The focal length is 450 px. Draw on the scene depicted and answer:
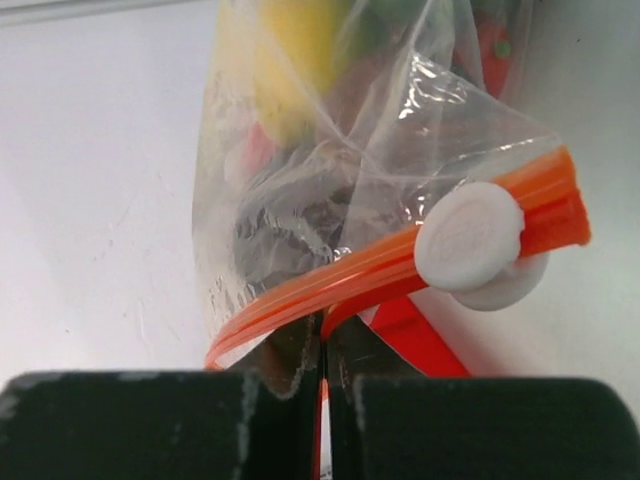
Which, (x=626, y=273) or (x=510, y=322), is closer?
(x=626, y=273)

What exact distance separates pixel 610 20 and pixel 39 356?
2.947 ft

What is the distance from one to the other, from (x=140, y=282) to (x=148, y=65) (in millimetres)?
362

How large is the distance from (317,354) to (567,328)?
188mm

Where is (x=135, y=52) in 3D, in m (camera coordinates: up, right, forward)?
(0.292, -0.286, 0.694)

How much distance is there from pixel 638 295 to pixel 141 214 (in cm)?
72.8

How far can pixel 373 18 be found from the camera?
177 millimetres

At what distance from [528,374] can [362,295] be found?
0.694 ft

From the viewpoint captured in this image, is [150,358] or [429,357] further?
[150,358]

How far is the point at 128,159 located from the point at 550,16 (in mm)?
692

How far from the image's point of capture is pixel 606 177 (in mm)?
166

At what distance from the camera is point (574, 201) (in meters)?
0.075

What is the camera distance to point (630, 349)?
0.188 m

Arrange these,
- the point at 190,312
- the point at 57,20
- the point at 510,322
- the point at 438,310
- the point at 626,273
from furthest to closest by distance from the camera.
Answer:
the point at 190,312
the point at 57,20
the point at 438,310
the point at 510,322
the point at 626,273

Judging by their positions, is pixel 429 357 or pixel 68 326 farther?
pixel 68 326

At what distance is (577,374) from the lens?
22.5cm

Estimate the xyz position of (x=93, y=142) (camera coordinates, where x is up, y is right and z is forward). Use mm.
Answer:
(155, -359, 712)

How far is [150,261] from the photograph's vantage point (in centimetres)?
78.3

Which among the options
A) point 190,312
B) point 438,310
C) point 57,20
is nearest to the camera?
point 438,310

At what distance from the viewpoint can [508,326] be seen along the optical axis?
27.3 centimetres

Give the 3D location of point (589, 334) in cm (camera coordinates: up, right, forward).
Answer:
(-4.5, 12.8, 20.9)

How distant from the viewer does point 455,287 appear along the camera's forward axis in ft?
0.263

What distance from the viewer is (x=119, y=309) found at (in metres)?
0.792
